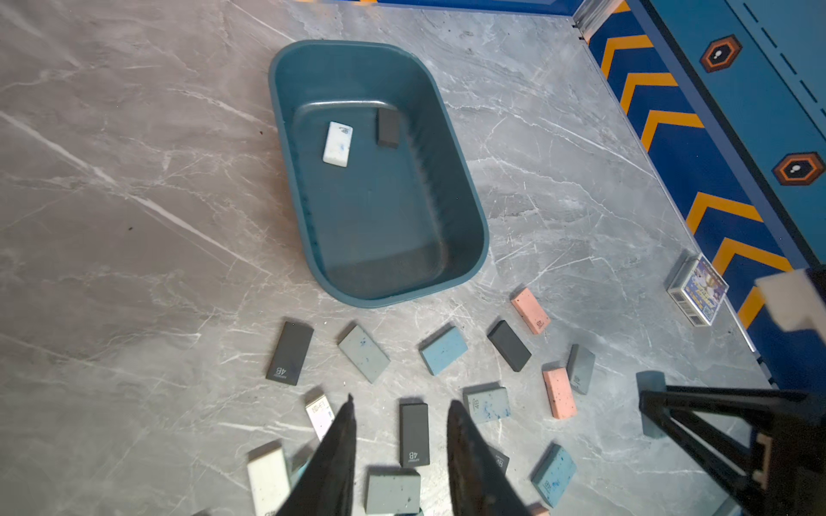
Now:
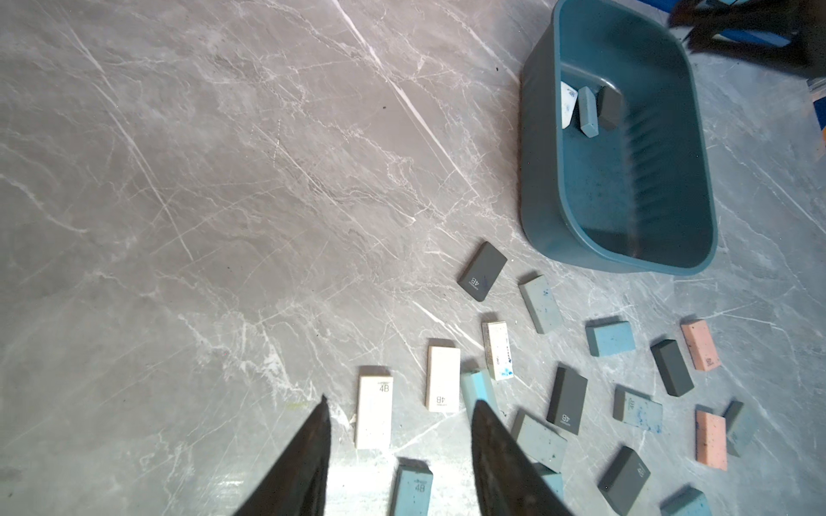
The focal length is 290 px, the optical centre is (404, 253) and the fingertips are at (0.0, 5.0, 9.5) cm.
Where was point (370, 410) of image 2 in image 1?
out of view
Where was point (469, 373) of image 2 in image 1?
[300, 466]
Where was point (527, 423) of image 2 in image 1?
[373, 483]
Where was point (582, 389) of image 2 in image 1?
[424, 416]
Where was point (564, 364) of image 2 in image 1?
[405, 399]
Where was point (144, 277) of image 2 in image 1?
out of view
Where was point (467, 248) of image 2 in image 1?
[271, 335]
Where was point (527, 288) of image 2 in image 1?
[343, 347]
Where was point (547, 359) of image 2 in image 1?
[387, 402]
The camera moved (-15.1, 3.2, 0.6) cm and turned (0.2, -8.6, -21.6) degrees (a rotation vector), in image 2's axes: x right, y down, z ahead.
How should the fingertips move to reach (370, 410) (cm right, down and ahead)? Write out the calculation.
In image 1: out of view, so can't triangulate
Depth by eye ≈ 20.6 cm
Right of the camera ≈ -2.4 cm
Down from the camera ≈ 10.5 cm
From the fingertips = (right, down, depth) − fingertips = (-2.4, 10.5, 20.6) − (0.0, 5.0, 9.5) = (-2.4, 5.5, 11.1) cm
Between the fingers? no
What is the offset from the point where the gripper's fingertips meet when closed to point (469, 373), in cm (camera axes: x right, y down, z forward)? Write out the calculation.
In image 1: (300, 466)
Lens distortion: small
With the camera's turn undone = (300, 466) rotated by (-0.2, 8.6, 21.6) degrees = (280, 413)
Shift in x = 280 − 469 = -189 px
Pixels from centre = 280 − 404 = -124 px
Depth = (focal length × move right − pixels from centre × move ahead) / shift = (290 × (-15.1) − (-124) × 0.6) / (-189) = (-4379 − (-74.4)) / (-189) = -4304.6 / (-189) = 22.8 cm
Right of the camera ≈ 5.2 cm
Down from the camera ≈ 8.9 cm
From the fingertips = (right, down, depth) − fingertips = (5.2, 8.9, 22.8) − (0.0, 5.0, 9.5) = (5.2, 3.9, 13.3) cm
Between the fingers? no
